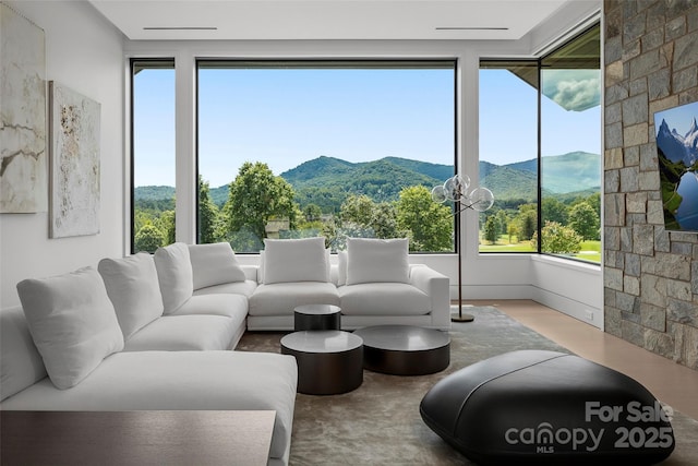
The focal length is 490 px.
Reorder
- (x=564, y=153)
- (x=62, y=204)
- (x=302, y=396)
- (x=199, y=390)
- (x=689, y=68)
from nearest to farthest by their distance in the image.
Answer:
(x=199, y=390), (x=302, y=396), (x=689, y=68), (x=62, y=204), (x=564, y=153)

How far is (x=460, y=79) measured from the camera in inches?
248

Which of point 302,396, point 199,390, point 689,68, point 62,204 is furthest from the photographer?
point 62,204

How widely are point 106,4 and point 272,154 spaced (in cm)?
241

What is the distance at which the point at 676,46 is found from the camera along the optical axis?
3689mm

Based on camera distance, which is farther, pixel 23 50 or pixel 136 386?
pixel 23 50

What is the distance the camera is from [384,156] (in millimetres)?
6520

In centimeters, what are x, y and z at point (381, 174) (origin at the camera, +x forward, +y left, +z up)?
(653, -43, 78)

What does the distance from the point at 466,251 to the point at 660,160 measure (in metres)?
2.83

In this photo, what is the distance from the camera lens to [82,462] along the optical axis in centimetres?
128

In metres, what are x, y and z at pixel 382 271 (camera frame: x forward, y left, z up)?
(5.02, -0.34, -0.39)

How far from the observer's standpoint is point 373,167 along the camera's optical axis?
6520mm

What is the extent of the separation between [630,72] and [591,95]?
3.19ft

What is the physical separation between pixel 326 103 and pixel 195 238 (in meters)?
2.44

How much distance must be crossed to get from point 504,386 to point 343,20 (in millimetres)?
4392

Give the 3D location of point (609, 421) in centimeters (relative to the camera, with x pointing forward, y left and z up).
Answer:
(208, -110, -80)

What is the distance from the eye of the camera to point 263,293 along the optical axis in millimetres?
4562

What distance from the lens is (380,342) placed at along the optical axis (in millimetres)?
3605

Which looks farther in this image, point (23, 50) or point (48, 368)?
point (23, 50)

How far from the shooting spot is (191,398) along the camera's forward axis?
1.97 meters

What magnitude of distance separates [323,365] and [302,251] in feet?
7.26

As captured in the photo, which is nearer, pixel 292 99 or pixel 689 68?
pixel 689 68

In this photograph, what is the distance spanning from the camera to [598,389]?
7.11ft
